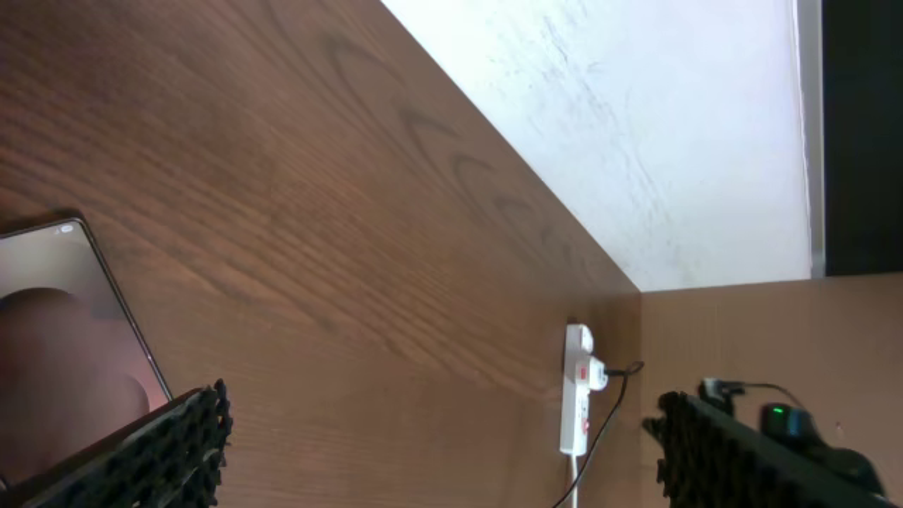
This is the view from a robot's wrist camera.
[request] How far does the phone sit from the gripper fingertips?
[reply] ~25.8 cm
